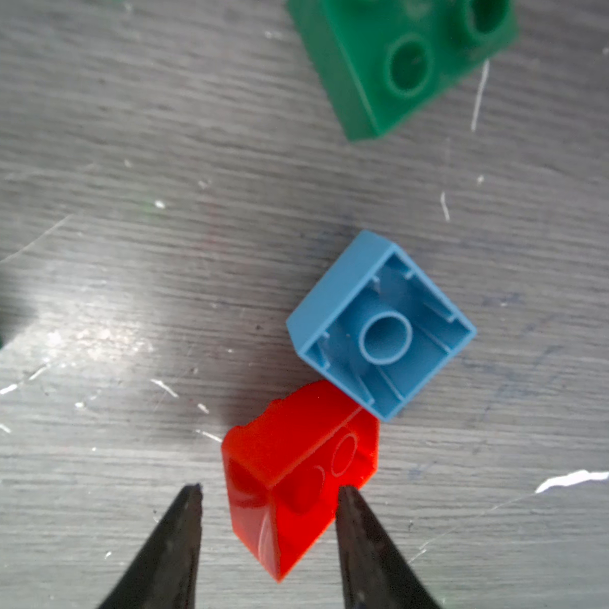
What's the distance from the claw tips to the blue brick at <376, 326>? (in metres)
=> 0.053
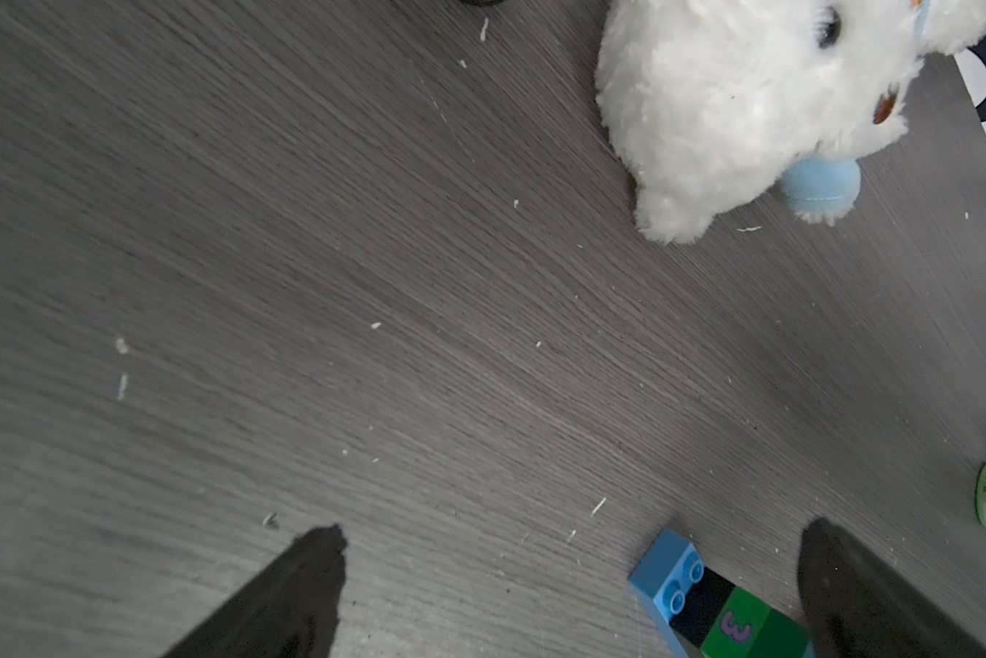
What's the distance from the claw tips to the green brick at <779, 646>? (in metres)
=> 0.158
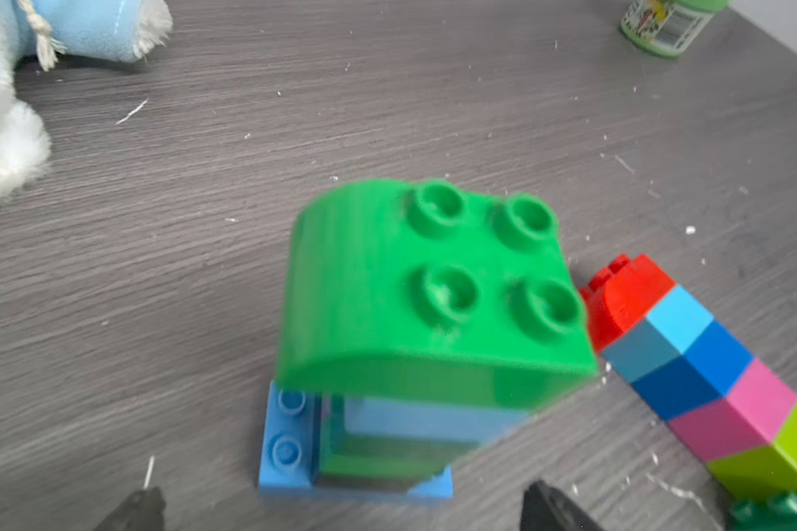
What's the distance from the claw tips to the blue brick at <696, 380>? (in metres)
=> 0.165
